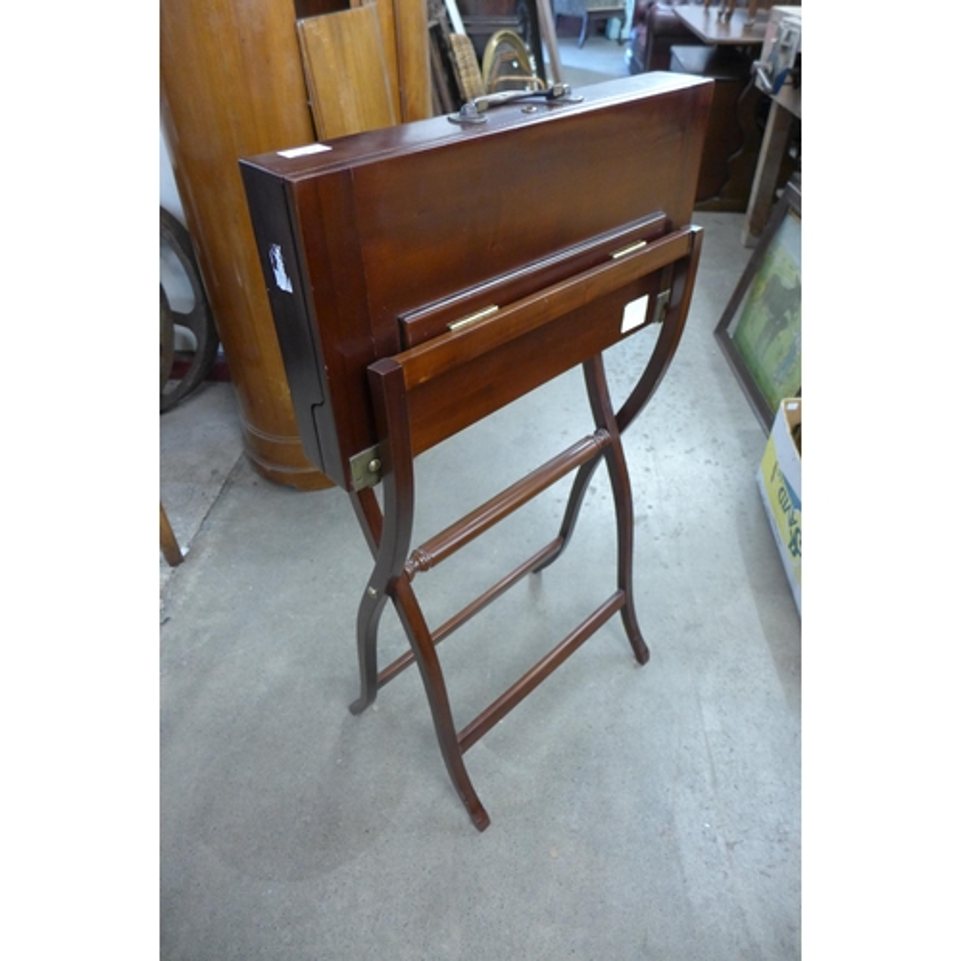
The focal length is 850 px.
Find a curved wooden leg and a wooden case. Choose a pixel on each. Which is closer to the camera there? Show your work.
Curved wooden leg: at (398, 579), depth ≈ 119.8 cm
Wooden case: at (468, 246), depth ≈ 101.0 cm
Compare the depths: 101.0 < 119.8
Answer: wooden case
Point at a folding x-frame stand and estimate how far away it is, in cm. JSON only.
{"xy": [421, 429], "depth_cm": 107.7}
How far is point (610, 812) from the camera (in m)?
1.487
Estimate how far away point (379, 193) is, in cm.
92.3
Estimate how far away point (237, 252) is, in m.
1.738
